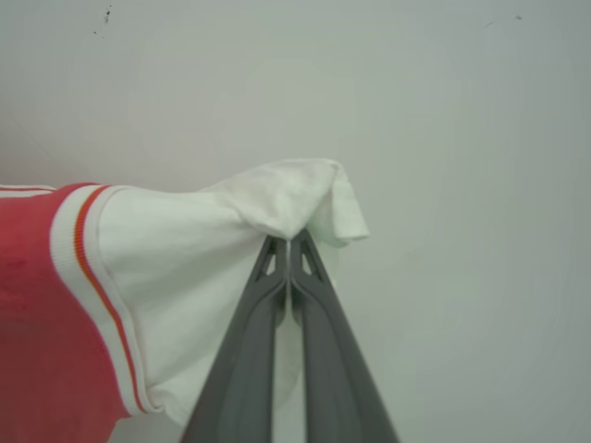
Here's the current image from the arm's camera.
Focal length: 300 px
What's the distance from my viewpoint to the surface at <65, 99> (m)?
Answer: Approximately 0.241 meters.
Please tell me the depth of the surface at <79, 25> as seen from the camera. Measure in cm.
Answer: Its depth is about 22.3 centimeters.
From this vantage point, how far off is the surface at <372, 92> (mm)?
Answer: About 225 millimeters.
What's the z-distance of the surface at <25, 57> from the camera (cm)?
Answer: I'd estimate 23.5 centimeters.
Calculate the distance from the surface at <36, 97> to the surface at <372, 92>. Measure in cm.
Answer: About 28.3 centimeters.
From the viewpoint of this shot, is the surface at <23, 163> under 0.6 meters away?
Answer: Yes
